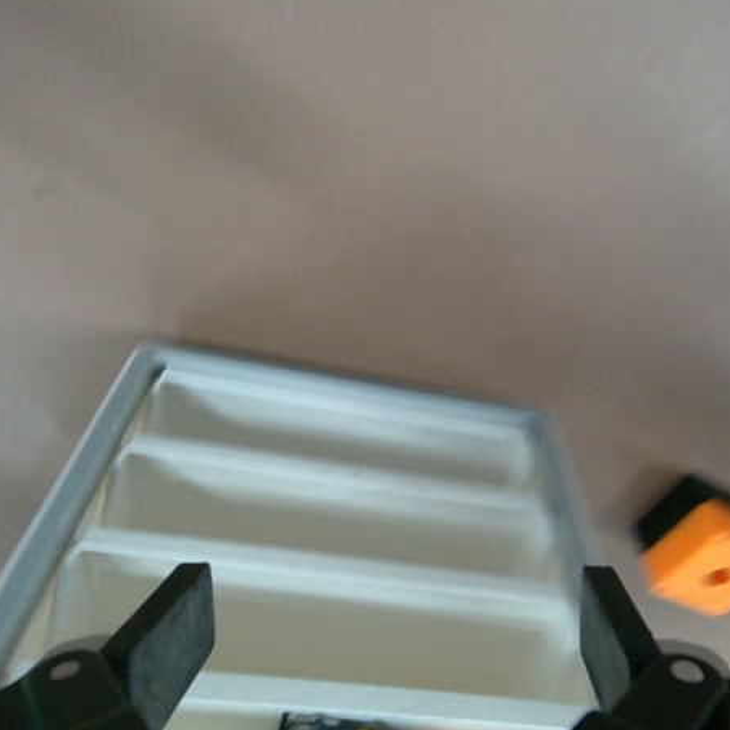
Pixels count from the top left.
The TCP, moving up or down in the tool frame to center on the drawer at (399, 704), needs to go 3.6 inches down.
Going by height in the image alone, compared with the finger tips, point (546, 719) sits lower.
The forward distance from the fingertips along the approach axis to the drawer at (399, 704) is 3.6 inches.
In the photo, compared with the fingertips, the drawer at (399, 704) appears lower.
